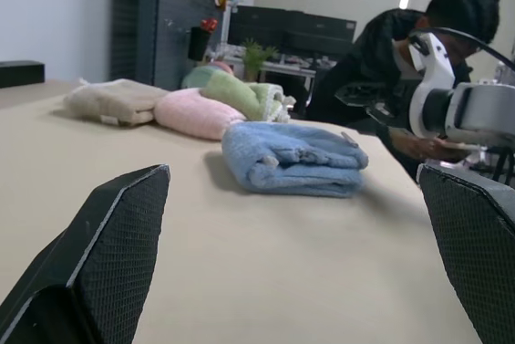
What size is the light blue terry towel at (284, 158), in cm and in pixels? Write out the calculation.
True size ~ 15.8 cm
Opposite edges: (223, 155), (366, 164)
Size in the image = sqrt((366 - 223)**2 + (164 - 155)**2) = 143 px
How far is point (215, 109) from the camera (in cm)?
53.1
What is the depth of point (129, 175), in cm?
8.5
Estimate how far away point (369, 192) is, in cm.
41.4
